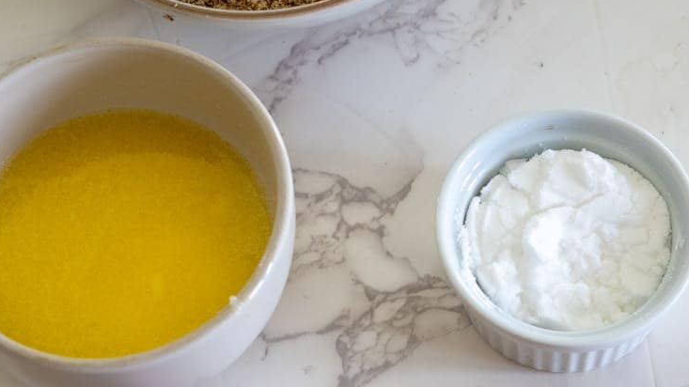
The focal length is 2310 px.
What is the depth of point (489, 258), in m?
0.69
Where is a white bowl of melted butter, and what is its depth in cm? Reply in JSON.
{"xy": [86, 100], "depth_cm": 71.6}
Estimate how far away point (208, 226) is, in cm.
70.3
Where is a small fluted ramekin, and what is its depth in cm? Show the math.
Location: (609, 147)
Opposite edges: (558, 370), (575, 113)
Size in pixels = sqrt((575 - 558)^2 + (370 - 113)^2) = 258 px
Physical size: about 7.7 cm
Depth = focal length * physical size / size in pixels = 2310 * 7.7 / 258 = 68.9 cm
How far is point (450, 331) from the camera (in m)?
0.71
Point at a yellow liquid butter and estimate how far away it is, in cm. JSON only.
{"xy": [114, 235], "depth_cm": 70.3}
